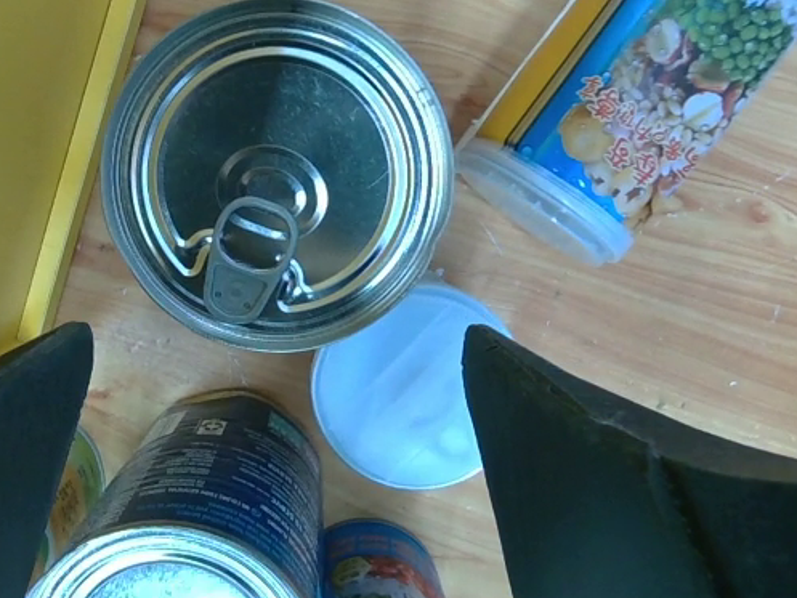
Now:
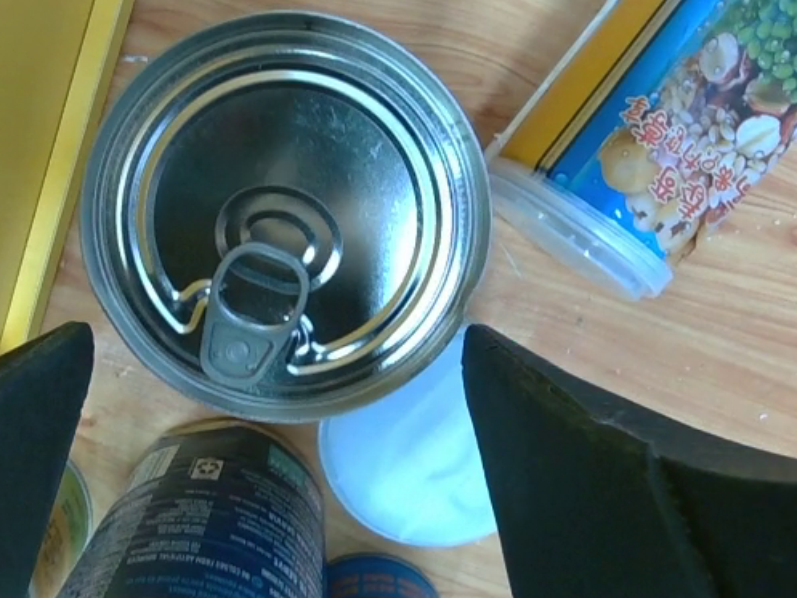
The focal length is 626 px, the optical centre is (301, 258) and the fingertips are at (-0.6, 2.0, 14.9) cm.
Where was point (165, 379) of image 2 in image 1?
[172, 315]
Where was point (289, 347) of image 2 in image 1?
[281, 287]
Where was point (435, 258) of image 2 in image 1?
[406, 208]
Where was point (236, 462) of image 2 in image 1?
[238, 422]
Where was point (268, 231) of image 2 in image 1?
[262, 186]
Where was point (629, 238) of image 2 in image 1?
[590, 203]
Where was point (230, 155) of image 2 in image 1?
[227, 118]
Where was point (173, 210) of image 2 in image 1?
[180, 168]
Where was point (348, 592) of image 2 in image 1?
[345, 551]
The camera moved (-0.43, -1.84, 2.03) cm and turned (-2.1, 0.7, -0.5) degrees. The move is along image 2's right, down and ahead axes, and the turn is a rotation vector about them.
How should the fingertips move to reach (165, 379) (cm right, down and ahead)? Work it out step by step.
Same point in image 1: (172, 315)
Lens distortion: small
With the camera's turn undone = (172, 315) rotated by (2.1, -0.7, 0.5) degrees = (164, 291)
Parallax in y = 291 - 379 = -88 px
Pixels from centre = 291 - 258 = 33 px
Depth = (focal length * move down - pixels from centre * move ahead) / parallax = (626 * (-1.84) - 33 * 2.03) / (-88) = (-1151.84 - 66.99) / (-88) = -1218.83 / (-88) = 13.9 cm
Right of the camera = (x - centre x) * depth / focal length = (165 - 301) * 13.9 / 626 = -3.0 cm
Down from the camera = (y - centre y) * depth / focal length = (379 - 258) * 13.9 / 626 = 2.7 cm
From the fingertips = (right, down, depth) - fingertips = (-3.0, 2.7, 13.9) - (-0.6, 2.0, 14.9) = (-2.4, 0.7, -1.0) cm
If I closed now, would that point be between the fingertips? maybe
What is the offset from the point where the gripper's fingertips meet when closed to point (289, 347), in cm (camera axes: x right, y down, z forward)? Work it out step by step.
Same point in image 1: (281, 287)
Lens distortion: small
With the camera's turn undone = (281, 287) rotated by (2.1, -0.7, 0.5) degrees = (273, 264)
Parallax in y = 264 - 347 = -83 px
Pixels from centre = 264 - 258 = 6 px
Depth = (focal length * move down - pixels from centre * move ahead) / parallax = (626 * (-1.84) - 6 * 2.03) / (-83) = (-1151.84 - 12.18) / (-83) = -1164.02 / (-83) = 14.0 cm
Right of the camera = (x - centre x) * depth / focal length = (289 - 301) * 14.0 / 626 = -0.3 cm
Down from the camera = (y - centre y) * depth / focal length = (347 - 258) * 14.0 / 626 = 2.0 cm
From the fingertips = (right, down, depth) - fingertips = (-0.3, 2.0, 14.0) - (-0.6, 2.0, 14.9) = (0.3, 0.0, -0.9) cm
If I closed now, would that point be between the fingertips? yes
